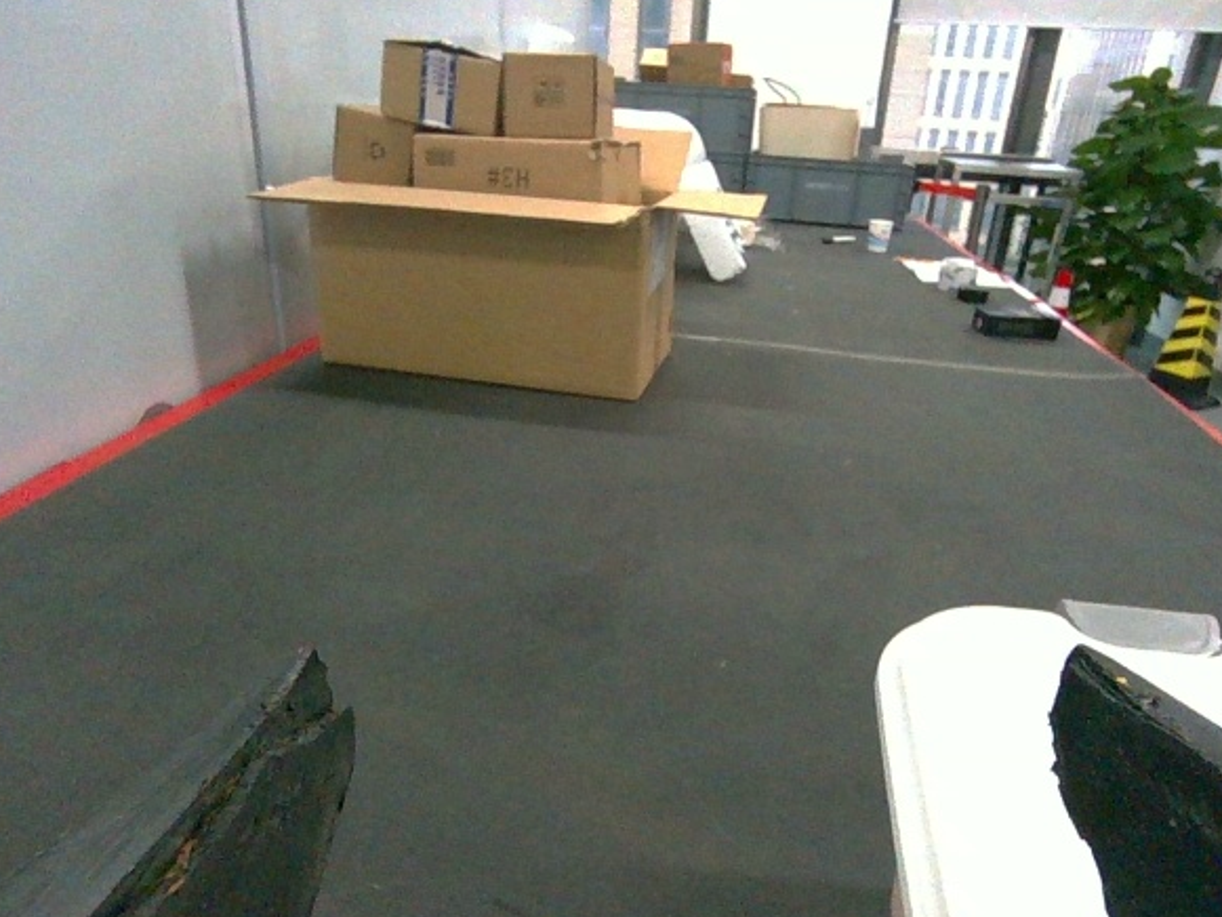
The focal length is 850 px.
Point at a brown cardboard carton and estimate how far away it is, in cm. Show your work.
Pixel: (556, 93)
Opposite edges: (503, 95), (613, 95)
Span in the image = 613 − 503 = 110 px
Real span ≈ 14.2 cm
Depth = focal length × real span ÷ span in the image = 850 × 14.2 ÷ 110 = 109.7 cm
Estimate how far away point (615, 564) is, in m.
0.751
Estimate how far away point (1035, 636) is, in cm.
37.4
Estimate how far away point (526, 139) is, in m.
1.084
